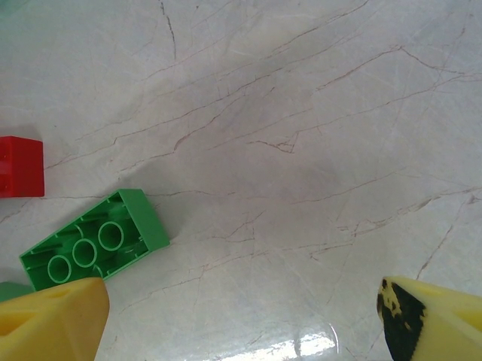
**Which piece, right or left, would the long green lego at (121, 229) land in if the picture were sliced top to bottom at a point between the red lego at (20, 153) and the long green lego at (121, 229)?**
Right.

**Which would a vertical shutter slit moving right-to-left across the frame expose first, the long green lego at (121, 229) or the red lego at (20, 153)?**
The long green lego.

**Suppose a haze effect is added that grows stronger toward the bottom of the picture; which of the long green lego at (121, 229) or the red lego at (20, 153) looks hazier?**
The long green lego.

